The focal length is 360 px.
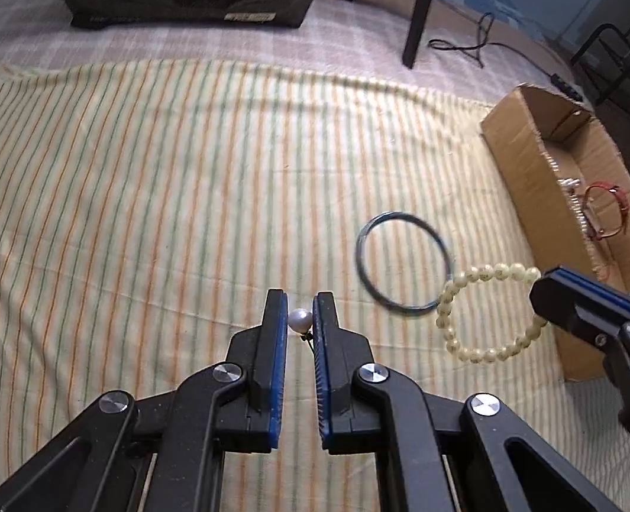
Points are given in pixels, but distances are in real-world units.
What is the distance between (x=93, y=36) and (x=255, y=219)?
0.231m

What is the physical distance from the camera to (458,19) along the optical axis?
0.427m

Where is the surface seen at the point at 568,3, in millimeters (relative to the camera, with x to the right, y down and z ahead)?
(1490, -1353, 1311)

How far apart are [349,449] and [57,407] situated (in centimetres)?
16.0

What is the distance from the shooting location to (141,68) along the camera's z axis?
0.752 feet

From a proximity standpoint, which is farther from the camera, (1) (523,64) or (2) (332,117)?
(1) (523,64)

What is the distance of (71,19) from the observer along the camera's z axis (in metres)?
0.235

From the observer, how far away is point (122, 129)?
0.687 ft

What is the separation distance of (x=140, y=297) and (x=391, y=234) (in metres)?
0.160

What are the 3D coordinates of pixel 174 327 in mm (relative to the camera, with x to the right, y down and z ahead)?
(-73, 39, 180)

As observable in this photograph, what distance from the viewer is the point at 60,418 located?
14.1 centimetres

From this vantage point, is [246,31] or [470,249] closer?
[470,249]

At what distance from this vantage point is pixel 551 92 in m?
0.284

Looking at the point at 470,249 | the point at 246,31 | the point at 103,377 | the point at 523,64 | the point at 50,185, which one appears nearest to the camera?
the point at 103,377

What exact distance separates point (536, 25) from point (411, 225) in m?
2.171

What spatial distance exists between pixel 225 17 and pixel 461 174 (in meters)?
0.251

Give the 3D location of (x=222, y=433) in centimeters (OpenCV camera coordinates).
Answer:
(-1.9, 3.9, 7.0)

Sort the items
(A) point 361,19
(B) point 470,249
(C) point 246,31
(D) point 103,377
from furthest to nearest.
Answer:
(A) point 361,19, (C) point 246,31, (B) point 470,249, (D) point 103,377

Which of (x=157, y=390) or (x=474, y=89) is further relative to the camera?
(x=474, y=89)

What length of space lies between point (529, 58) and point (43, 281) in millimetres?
670

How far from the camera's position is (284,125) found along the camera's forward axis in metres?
0.249

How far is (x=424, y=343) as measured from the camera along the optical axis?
0.713ft

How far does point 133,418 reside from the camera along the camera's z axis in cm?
6.8
